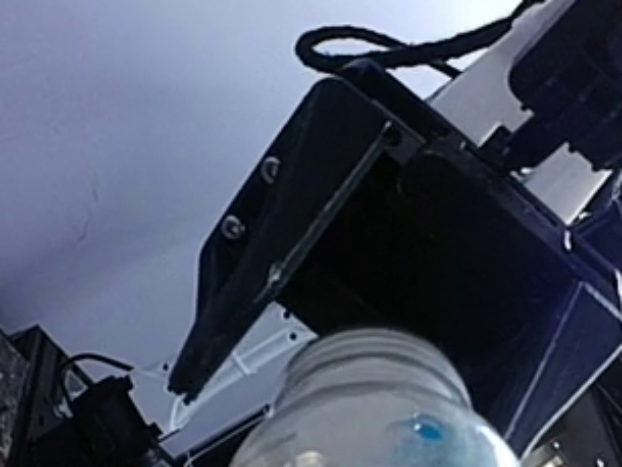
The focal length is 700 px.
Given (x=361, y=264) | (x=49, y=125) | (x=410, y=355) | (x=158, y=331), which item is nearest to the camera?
(x=410, y=355)

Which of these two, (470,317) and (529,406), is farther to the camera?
(470,317)

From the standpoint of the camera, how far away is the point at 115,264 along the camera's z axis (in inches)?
31.46

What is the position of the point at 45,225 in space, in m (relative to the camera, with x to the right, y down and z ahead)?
(-0.301, -0.011, 0.759)

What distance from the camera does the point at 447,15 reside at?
751 mm

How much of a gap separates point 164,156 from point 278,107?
13.6cm

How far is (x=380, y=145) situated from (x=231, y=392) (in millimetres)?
785

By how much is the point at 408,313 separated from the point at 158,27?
589 millimetres

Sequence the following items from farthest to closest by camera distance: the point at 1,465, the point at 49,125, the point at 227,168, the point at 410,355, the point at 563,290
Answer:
1. the point at 227,168
2. the point at 49,125
3. the point at 1,465
4. the point at 563,290
5. the point at 410,355

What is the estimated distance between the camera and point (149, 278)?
2.674 feet

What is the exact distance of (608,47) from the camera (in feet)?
0.447

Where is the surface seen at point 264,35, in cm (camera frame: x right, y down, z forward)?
(-5.1, -20.9, 72.4)

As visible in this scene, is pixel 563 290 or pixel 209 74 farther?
pixel 209 74

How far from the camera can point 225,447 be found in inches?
36.57

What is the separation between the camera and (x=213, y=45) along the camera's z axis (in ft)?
2.353

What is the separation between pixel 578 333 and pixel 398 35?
0.642m

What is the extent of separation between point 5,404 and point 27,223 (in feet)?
0.697

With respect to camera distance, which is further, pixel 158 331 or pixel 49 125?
pixel 158 331

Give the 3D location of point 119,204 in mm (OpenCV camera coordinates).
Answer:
(-216, -33, 769)

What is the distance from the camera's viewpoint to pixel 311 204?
15.4cm

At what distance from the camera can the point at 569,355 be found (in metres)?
0.154

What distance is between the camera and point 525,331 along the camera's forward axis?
0.169 m

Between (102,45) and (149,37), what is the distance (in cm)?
5.0
